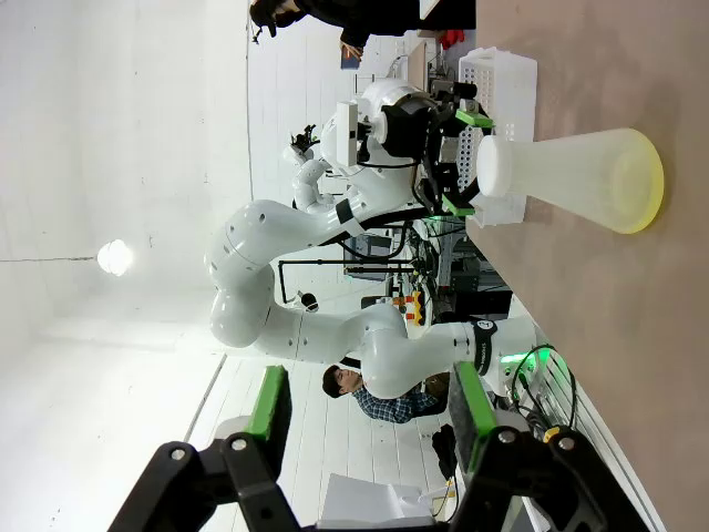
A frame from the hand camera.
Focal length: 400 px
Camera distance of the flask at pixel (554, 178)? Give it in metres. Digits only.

0.29

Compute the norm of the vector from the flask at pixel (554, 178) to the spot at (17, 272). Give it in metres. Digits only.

4.87

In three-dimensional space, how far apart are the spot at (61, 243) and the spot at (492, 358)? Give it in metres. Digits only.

4.94

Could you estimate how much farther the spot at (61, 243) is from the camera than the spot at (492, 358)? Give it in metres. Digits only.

3.05

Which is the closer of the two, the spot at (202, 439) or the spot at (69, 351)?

spot at (202, 439)

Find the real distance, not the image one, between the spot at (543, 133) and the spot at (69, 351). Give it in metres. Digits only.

4.38

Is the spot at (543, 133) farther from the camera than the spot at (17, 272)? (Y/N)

N

